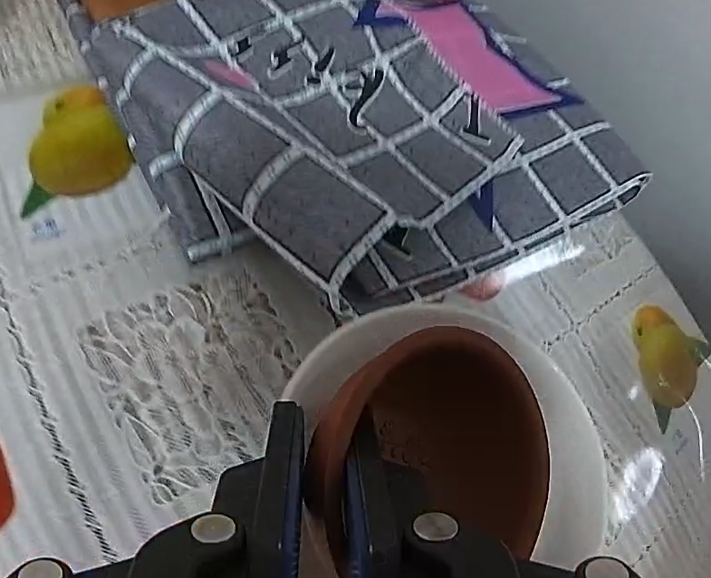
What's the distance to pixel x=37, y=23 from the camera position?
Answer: 26.9cm
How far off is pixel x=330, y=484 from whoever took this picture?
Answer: 10.3cm
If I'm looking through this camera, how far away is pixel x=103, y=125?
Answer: 24.3cm
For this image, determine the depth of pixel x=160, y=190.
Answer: 22.1cm
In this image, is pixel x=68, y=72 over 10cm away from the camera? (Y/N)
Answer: Y
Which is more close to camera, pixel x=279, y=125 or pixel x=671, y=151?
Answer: Pixel x=279, y=125
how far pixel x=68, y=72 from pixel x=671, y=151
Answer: 46.0cm
